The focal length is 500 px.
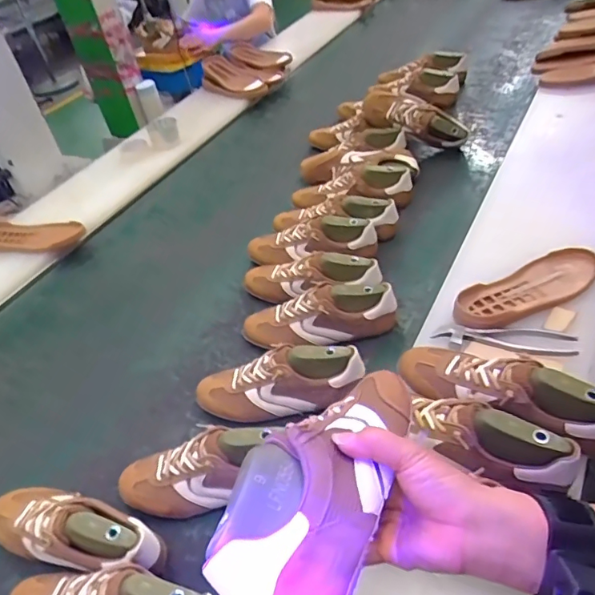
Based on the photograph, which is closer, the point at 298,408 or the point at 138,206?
the point at 298,408

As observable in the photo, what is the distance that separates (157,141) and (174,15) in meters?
0.866

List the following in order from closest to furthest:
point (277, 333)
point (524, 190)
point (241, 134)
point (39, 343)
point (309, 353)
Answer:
point (309, 353) → point (277, 333) → point (39, 343) → point (524, 190) → point (241, 134)

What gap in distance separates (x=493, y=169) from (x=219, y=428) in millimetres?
910

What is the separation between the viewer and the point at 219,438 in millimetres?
660

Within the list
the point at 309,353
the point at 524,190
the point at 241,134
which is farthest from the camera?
the point at 241,134

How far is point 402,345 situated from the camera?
34.45 inches

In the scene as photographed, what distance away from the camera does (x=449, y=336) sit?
768 mm

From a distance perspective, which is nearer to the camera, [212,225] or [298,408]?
[298,408]

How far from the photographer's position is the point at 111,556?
0.588 meters

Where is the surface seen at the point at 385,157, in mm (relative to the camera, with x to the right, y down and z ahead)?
(207, -332, 1194)

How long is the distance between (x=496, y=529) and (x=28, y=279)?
1.129 meters

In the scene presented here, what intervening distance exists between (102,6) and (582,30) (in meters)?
1.547

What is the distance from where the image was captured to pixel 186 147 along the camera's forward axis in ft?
5.086

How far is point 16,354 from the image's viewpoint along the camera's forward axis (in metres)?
0.965

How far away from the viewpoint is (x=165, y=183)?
4.454 ft

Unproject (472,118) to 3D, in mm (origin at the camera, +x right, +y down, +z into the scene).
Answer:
(481, -491, 1398)

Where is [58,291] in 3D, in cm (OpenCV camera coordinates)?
(-55.2, -1.5, 112.3)

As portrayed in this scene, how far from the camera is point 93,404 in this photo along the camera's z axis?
829mm

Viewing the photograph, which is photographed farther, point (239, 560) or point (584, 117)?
point (584, 117)

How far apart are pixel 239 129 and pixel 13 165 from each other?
0.661m

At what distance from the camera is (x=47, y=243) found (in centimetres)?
115.7

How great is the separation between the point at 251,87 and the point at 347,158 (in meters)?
0.750
